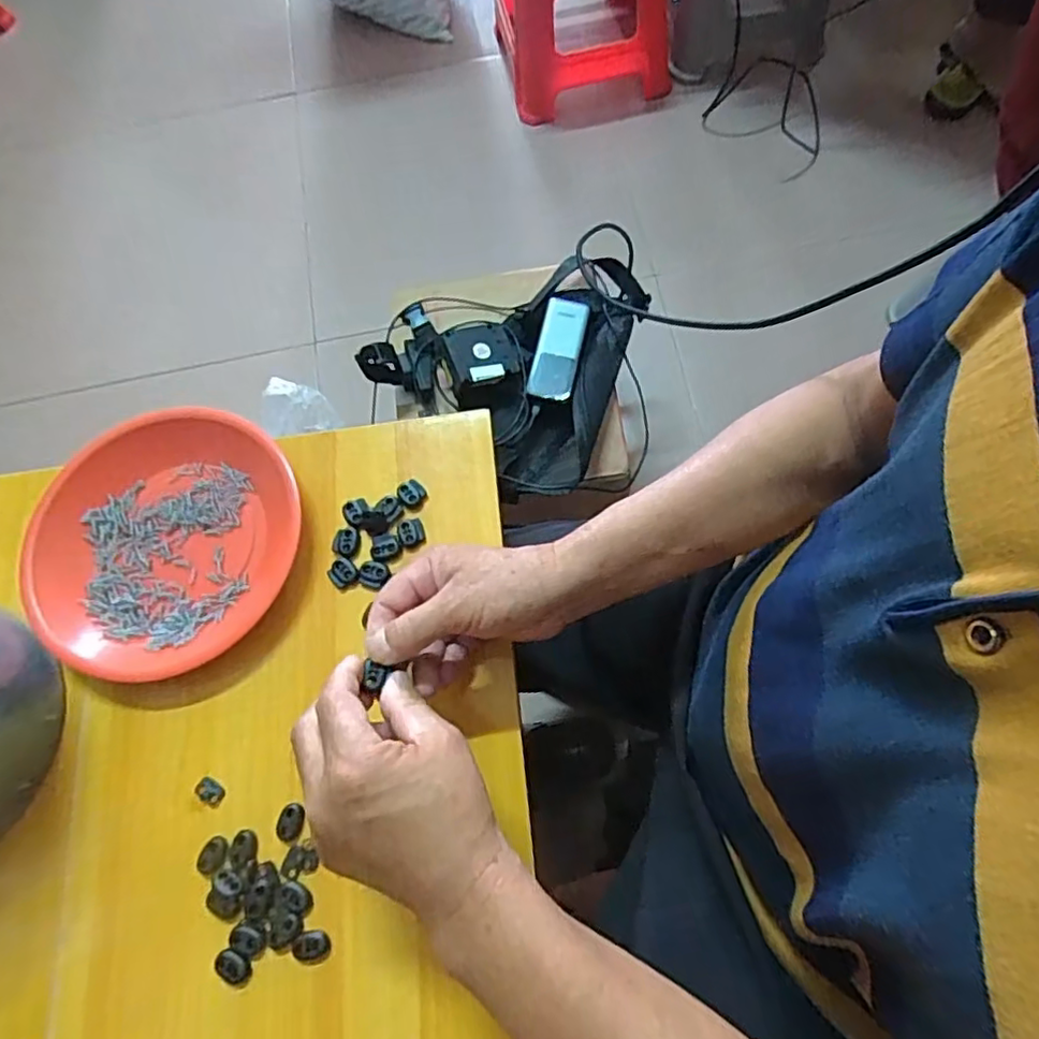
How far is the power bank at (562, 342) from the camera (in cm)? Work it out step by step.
Edge pixels: (570, 296), (546, 402)
Physical size ~ 12.8 cm
Apparent size = sqrt((570 - 546)**2 + (402 - 296)**2) = 109 px
Focal length ~ 660 px
Depth = focal length * physical size / apparent size = 660 * 12.8 / 109 = 77.5 cm
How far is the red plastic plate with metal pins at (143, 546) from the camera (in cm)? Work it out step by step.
Edge pixels: (21, 548), (299, 548)
Physical size ~ 20.0 cm
Apparent size = 299 - 21 = 278 px
Depth = focal length * physical size / apparent size = 660 * 20.0 / 278 = 47.5 cm
